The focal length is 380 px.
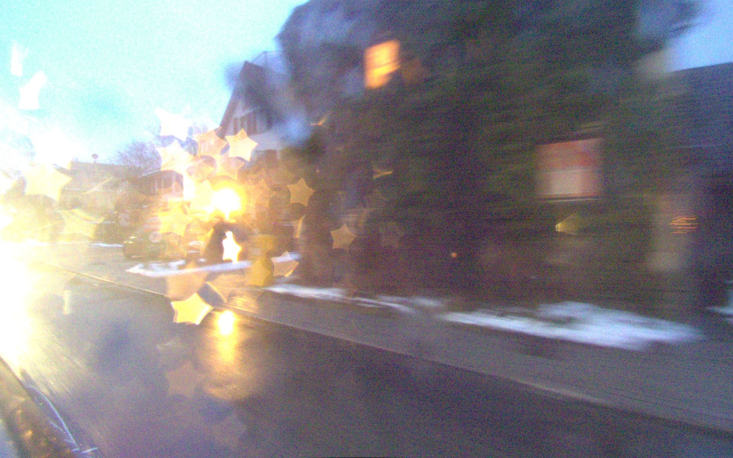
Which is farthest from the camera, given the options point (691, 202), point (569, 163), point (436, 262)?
point (436, 262)

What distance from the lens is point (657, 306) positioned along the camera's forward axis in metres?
5.65

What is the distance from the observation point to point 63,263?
19.1m

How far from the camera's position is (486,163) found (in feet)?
19.5

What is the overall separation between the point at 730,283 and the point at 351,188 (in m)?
7.92

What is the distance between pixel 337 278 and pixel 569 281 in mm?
4580

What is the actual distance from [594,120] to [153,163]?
49216mm

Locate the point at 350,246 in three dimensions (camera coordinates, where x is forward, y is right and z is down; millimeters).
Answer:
(8538, -236, 415)

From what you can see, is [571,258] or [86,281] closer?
[571,258]

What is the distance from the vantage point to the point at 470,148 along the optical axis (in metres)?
5.87

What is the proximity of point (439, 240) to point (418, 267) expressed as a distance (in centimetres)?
69

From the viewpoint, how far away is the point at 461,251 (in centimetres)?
589

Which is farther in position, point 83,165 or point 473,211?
point 83,165

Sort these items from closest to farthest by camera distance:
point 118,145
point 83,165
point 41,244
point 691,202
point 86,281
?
1. point 691,202
2. point 86,281
3. point 41,244
4. point 118,145
5. point 83,165

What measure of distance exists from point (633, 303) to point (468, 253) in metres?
2.60

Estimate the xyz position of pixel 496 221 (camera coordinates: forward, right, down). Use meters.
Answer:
(6.37, 2.26, -0.10)

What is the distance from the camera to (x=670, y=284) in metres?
5.58

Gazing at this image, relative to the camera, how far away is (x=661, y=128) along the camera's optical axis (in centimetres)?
569

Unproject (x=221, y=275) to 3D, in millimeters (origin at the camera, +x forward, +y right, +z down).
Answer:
(12814, -4672, 1559)

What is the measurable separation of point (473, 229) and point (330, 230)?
3797 mm

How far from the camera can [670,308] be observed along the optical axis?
559 cm

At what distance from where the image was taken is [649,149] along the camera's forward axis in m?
5.76
